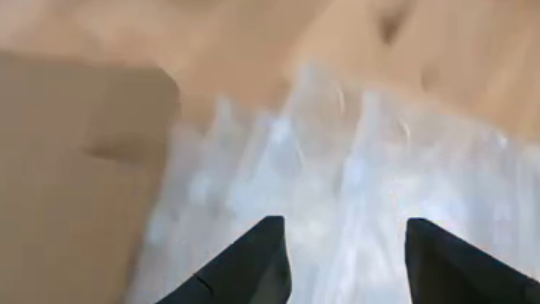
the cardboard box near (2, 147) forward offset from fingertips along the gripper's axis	83 millimetres
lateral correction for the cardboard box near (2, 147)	left
